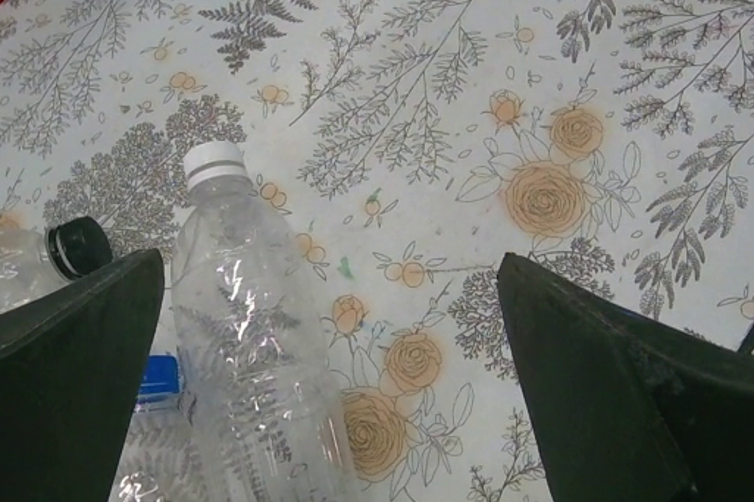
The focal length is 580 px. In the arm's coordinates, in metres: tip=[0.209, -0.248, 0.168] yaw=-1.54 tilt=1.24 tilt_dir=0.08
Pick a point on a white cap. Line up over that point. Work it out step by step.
White cap: pixel (212, 159)
Spot straight below the gripper: (375, 338)
Error right in the picture ≈ -0.075 m
Error up in the picture ≈ 0.079 m
Picture right, in the arm's axes = (cos(yaw), sin(yaw)) = (cos(-1.54), sin(-1.54)) = (0.031, -1.000)
Picture up, in the arm's axes = (-sin(yaw), cos(yaw)) = (1.000, 0.031)
Move = error right × picture right + error up × picture up = -0.075 × (0.031, -1.000) + 0.079 × (1.000, 0.031) = (0.077, 0.077) m
Target = tip + move = (0.209, -0.248) + (0.077, 0.077) = (0.286, -0.171) m
Distance to move = √(0.077² + 0.077²) = 0.109 m
Lined up before moving (within 0.02 m)? 0.109 ≥ 0.02, so no
